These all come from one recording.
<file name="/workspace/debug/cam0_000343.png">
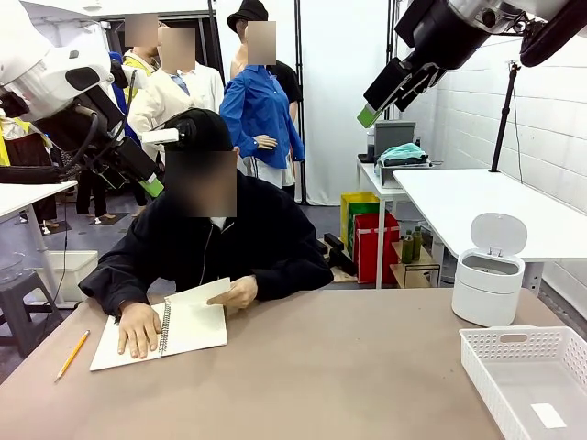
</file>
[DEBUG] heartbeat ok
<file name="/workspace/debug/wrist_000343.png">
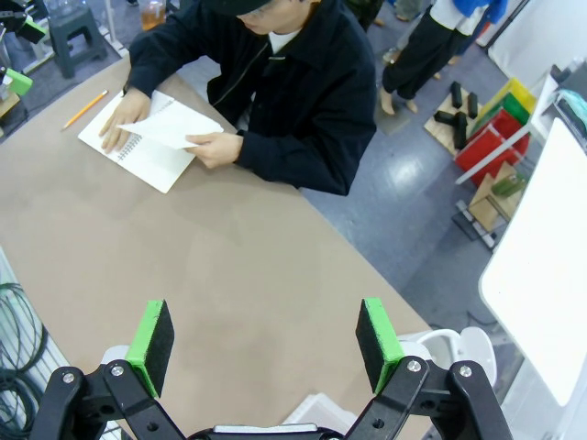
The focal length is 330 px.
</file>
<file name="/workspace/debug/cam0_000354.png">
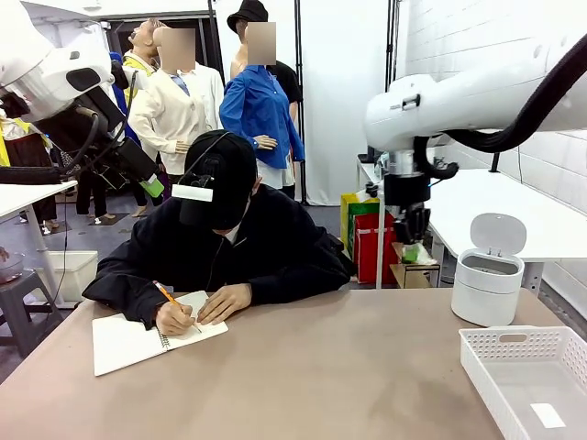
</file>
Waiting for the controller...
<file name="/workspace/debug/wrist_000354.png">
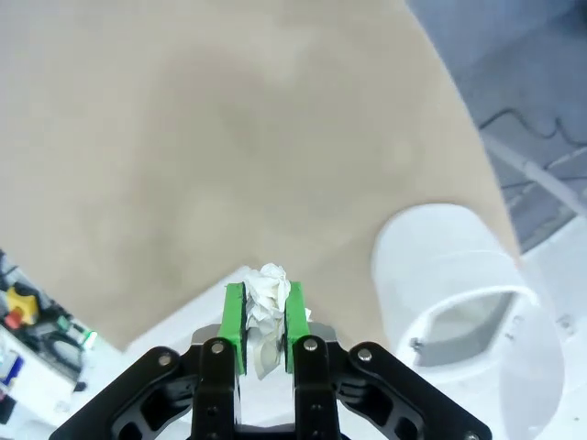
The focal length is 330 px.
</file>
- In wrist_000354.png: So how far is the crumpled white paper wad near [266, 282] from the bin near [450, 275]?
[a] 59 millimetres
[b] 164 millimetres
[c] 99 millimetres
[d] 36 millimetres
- b
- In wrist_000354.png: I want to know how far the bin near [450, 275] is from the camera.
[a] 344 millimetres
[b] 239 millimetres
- b
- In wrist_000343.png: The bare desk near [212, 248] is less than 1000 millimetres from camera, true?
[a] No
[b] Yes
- b
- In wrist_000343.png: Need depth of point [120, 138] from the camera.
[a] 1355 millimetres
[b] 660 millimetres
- b
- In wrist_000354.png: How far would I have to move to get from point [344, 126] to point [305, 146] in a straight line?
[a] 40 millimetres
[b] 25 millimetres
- a
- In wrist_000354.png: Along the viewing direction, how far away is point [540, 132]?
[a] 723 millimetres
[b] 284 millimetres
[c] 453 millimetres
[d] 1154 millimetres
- d
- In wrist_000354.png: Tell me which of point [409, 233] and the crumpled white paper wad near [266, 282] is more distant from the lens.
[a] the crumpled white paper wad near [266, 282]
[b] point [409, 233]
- b
